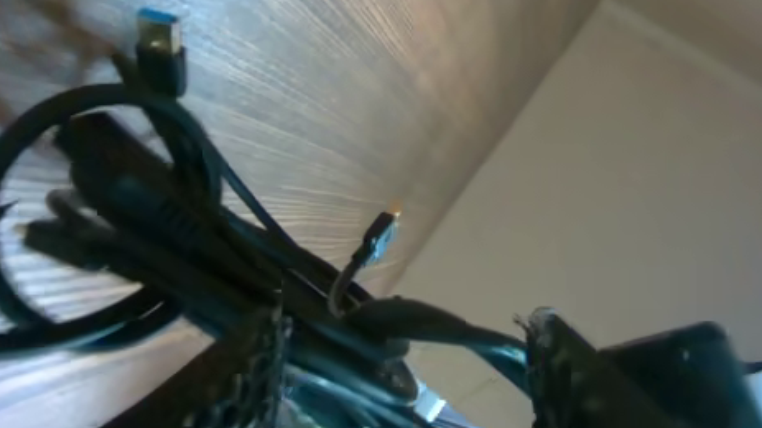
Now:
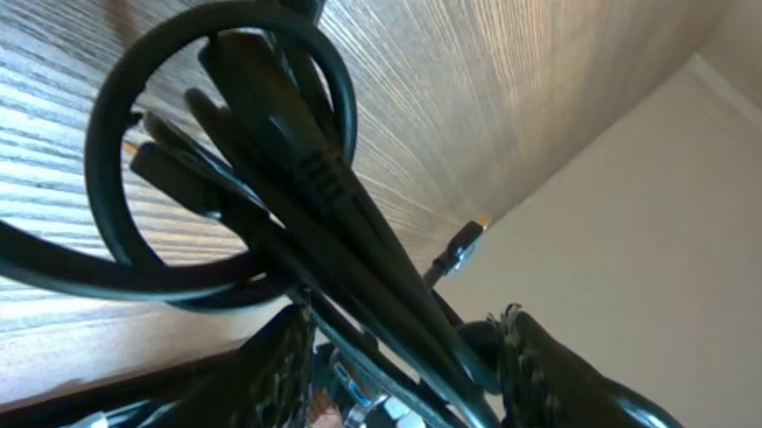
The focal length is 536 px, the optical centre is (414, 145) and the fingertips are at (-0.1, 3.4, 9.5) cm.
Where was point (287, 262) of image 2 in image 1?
[171, 292]
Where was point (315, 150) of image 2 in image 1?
[167, 198]
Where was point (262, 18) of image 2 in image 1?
[108, 98]
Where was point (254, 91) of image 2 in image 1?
[108, 160]
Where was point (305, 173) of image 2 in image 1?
[163, 218]
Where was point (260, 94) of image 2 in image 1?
[113, 162]
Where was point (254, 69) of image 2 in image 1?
[106, 144]
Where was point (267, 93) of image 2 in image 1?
[119, 160]
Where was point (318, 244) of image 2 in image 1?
[186, 273]
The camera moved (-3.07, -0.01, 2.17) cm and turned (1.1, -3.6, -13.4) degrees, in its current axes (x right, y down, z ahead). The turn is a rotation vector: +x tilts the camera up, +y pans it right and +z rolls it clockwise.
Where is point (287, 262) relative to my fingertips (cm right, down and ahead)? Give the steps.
Same point in image 1: (171, 292)
Lens distortion: small
Corrected for the turn = (171, 292) rotated by (-1.1, 3.6, 13.4) degrees = (182, 244)
Disparity in x = 182 - 287 = -105 px
Pixels from centre = 182 - 414 = -232 px
Depth = (focal length × move right - pixels from centre × move ahead) / disparity = (536 × (-3.07) - (-232) × 2.17) / (-105) = (-1645.52 - (-503.44)) / (-105) = -1142.08 / (-105) = 10.9 cm
Right of the camera = (x - centre x) × depth / focal length = (287 - 414) × 10.9 / 536 = -2.6 cm
Down from the camera = (y - centre y) × depth / focal length = (262 - 145) × 10.9 / 536 = 2.4 cm
Offset = (right, down, depth) - fingertips = (-2.6, 2.4, 10.9) - (-0.1, 3.4, 9.5) = (-2.5, -1.0, 1.4) cm
Between the fingers? no
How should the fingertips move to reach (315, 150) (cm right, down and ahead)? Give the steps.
Same point in image 1: (167, 198)
Lens distortion: small
Corrected for the turn = (167, 198) rotated by (-1.1, 3.6, 13.4) degrees = (200, 153)
Disparity in x = 200 - 315 = -115 px
Pixels from centre = 200 - 414 = -214 px
Depth = (focal length × move right - pixels from centre × move ahead) / disparity = (536 × (-3.07) - (-214) × 2.17) / (-115) = (-1645.52 - (-464.38)) / (-115) = -1181.14 / (-115) = 10.3 cm
Right of the camera = (x - centre x) × depth / focal length = (315 - 414) × 10.3 / 536 = -1.9 cm
Down from the camera = (y - centre y) × depth / focal length = (150 - 145) × 10.3 / 536 = 0.1 cm
Offset = (right, down, depth) - fingertips = (-1.9, 0.1, 10.3) - (-0.1, 3.4, 9.5) = (-1.8, -3.3, 0.8) cm
Between the fingers? no
